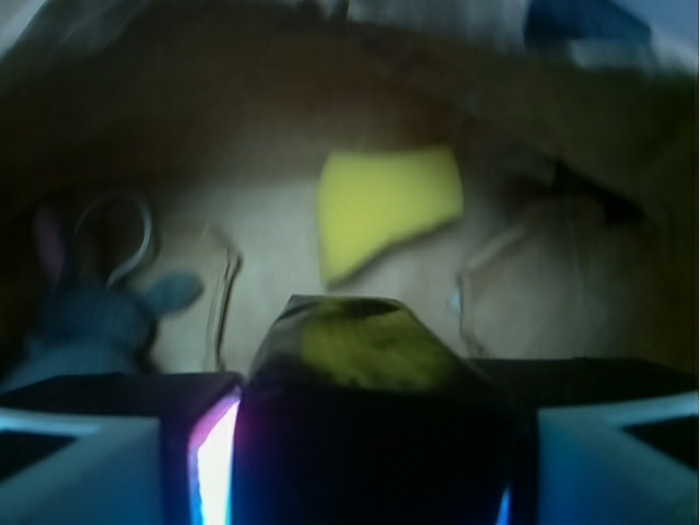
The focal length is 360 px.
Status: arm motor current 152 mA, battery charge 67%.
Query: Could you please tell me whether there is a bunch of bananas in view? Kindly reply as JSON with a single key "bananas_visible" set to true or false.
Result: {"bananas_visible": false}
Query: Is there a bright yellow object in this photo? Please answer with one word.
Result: Yes
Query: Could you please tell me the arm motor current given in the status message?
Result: It is 152 mA.
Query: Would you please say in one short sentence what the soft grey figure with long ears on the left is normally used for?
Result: It is normally used for playing with or cuddling.
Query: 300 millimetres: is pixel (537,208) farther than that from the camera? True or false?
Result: False
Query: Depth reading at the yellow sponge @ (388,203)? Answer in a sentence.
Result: The yellow sponge @ (388,203) appears at a camera distance of 125 millimetres.
